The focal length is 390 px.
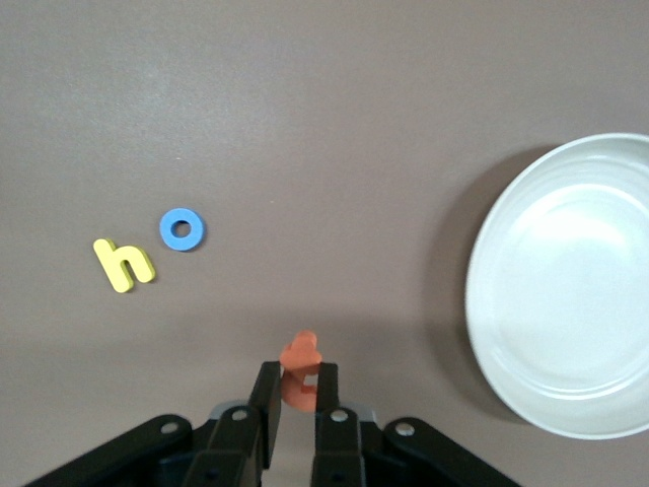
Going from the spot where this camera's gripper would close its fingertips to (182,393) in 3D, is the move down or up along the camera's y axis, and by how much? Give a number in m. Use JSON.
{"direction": "down", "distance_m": 0.034}

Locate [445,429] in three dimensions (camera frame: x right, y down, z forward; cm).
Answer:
(8.2, 12.7, 26.8)

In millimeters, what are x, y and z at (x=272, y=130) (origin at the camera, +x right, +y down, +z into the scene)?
(-34, -71, 242)

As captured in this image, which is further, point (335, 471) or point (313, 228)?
point (313, 228)

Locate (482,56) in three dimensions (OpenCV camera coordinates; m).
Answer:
(0.102, -0.124, 0.255)

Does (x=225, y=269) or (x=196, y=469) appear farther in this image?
(x=225, y=269)

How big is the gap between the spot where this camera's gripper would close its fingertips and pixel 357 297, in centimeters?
10.0

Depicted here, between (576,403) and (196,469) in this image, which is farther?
(576,403)

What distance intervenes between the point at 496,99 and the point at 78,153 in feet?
0.865

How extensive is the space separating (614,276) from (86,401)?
35.8 cm

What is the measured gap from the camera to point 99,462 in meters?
0.097

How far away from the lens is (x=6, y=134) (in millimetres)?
224

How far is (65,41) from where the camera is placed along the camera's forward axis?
0.737 ft

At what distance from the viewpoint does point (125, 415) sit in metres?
0.243

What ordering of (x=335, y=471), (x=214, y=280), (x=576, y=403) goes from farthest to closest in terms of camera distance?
(x=576, y=403) > (x=214, y=280) > (x=335, y=471)

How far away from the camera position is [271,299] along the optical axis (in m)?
0.249

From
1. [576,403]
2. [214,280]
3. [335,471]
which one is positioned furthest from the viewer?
[576,403]

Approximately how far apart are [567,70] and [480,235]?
0.445 ft

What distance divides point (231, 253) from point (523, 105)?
0.215m

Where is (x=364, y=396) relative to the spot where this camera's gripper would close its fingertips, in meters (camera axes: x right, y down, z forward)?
(0.036, 0.041, 0.097)

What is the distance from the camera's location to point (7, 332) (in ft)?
0.759

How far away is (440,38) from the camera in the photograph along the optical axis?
25.1 cm

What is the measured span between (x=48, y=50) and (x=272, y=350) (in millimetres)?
221

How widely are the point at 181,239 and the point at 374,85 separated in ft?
0.503

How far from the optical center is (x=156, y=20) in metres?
0.230

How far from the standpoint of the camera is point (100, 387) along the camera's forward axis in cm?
24.0

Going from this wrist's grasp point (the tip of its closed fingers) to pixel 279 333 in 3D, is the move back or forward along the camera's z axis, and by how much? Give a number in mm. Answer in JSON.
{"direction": "forward", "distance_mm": 87}
